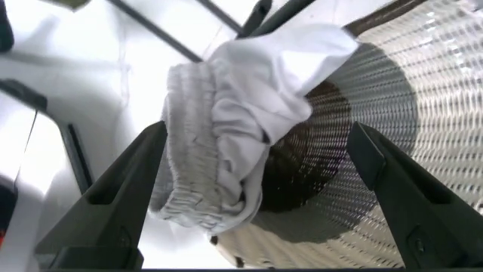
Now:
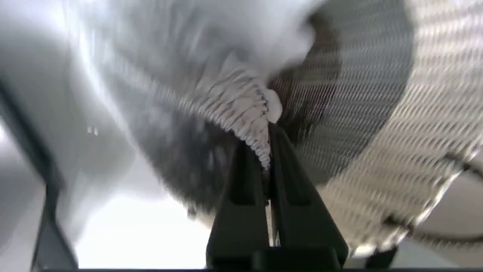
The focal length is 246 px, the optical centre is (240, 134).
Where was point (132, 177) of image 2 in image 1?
[151, 225]
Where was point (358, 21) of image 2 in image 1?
[364, 88]
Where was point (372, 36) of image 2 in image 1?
[378, 101]
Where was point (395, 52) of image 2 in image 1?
[400, 115]
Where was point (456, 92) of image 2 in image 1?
[462, 153]
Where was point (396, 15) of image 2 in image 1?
[397, 84]
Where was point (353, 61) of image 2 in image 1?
[363, 123]
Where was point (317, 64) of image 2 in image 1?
[329, 125]
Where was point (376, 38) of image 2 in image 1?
[382, 103]
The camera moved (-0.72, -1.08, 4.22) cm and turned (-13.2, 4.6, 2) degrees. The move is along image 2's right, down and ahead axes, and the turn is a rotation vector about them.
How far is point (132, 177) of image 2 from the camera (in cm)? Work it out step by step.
Match in image 1: (151, 225)
Lens distortion: small
Without the rotation = (151, 225) rotated by (13.2, -4.6, -2) degrees = (136, 170)
Shift in y = 170 − 177 = -7 px, too small to triangulate
Estimated depth ≈ 55.2 cm
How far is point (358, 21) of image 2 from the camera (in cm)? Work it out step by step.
Match in image 1: (364, 88)
Lens distortion: small
Without the rotation = (364, 88) rotated by (13.2, -4.6, -2) degrees = (345, 24)
Shift in x = 345 − 358 = -13 px
Pixels from centre = 345 − 240 = 105 px
Depth = (focal length × move right − pixels from centre × move ahead) ÷ shift = (246 × (-0.72) − 105 × 4.22) ÷ (-13) = (-177.12 − 443.1) ÷ (-13) = -620.22 ÷ (-13) = 47.7 cm
